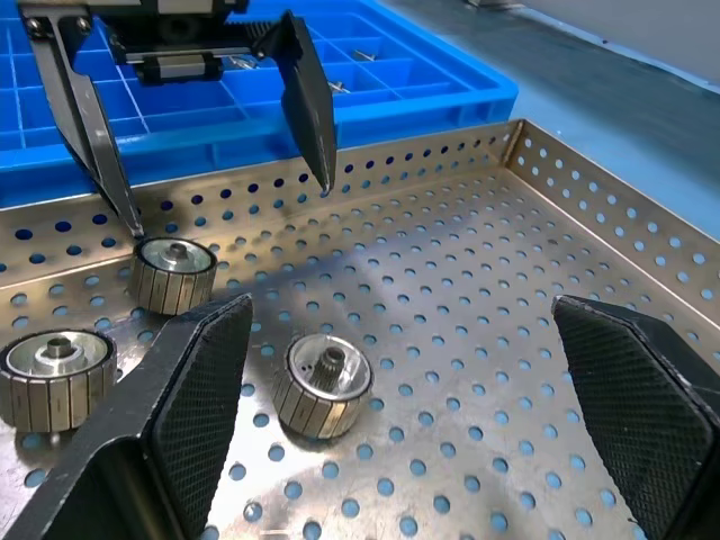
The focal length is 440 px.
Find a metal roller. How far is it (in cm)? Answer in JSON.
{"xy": [173, 269], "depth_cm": 19.0}
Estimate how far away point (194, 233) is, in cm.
23.5
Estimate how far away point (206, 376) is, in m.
0.07
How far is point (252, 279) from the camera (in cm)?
22.6
